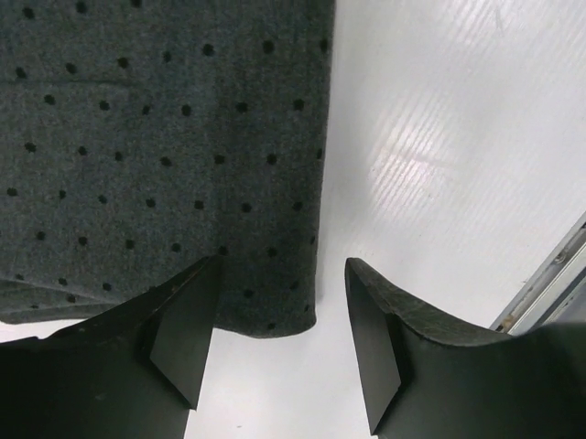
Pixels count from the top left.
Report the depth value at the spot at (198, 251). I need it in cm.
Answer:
Its depth is about 15.8 centimeters.
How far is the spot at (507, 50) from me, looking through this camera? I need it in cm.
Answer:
Somewhere near 14.5 centimeters.
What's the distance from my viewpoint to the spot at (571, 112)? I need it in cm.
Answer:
Approximately 15.3 centimeters.
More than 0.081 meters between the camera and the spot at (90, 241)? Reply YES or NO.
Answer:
YES
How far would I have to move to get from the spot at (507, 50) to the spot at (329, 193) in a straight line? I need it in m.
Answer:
Best guess: 0.096 meters.
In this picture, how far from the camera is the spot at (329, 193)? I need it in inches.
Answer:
7.0 inches.
